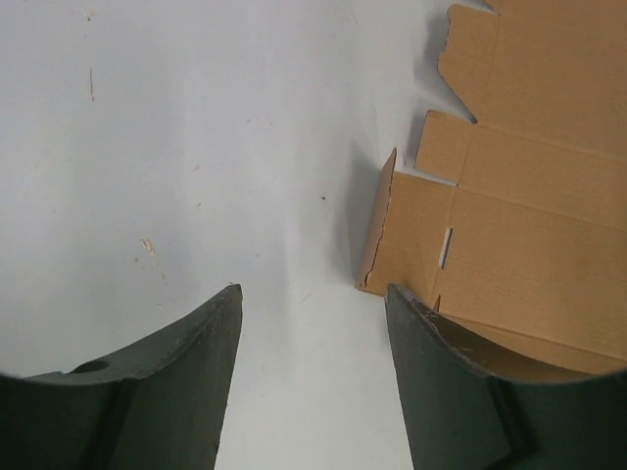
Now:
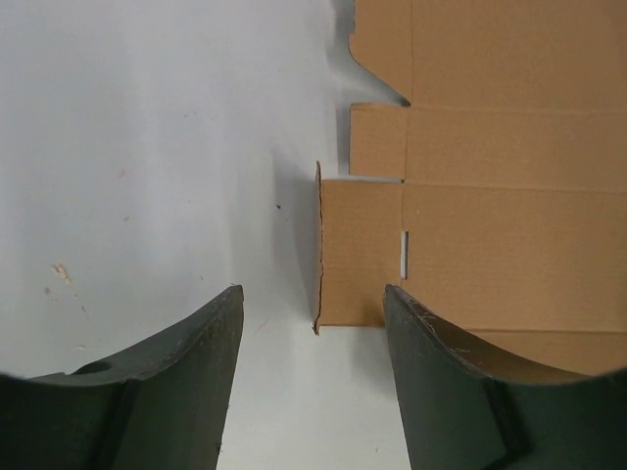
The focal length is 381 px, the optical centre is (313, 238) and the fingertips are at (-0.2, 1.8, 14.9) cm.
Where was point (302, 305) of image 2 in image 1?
[348, 271]
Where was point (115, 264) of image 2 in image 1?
[189, 240]
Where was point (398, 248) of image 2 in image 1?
[441, 240]
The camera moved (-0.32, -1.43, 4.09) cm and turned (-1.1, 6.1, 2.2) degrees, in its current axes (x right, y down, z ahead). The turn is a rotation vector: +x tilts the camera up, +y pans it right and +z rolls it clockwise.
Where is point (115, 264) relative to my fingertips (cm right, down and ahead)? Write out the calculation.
Same point in image 1: (189, 240)
Lens distortion: small
With the camera's turn undone = (189, 240) rotated by (1.1, -6.1, -2.2) degrees = (142, 238)
Parallax in x = 142 − 115 = 27 px
Pixels from centre = 142 − 313 = -171 px
Depth = (focal length × move right − pixels from centre × move ahead) ÷ parallax = (381 × (-0.32) − (-171) × 4.09) ÷ 27 = (-121.92 − (-699.39)) ÷ 27 = 577.47 ÷ 27 = 21.4 cm
Right of the camera = (x − centre x) × depth ÷ focal length = (115 − 313) × 21.4 ÷ 381 = -11.1 cm
Down from the camera = (y − centre y) × depth ÷ focal length = (264 − 238) × 21.4 ÷ 381 = 1.5 cm
Offset = (right, down, depth) − fingertips = (-11.1, 1.5, 21.4) − (-0.2, 1.8, 14.9) = (-10.9, -0.3, 6.5) cm
Is that point where the fingertips would close? no
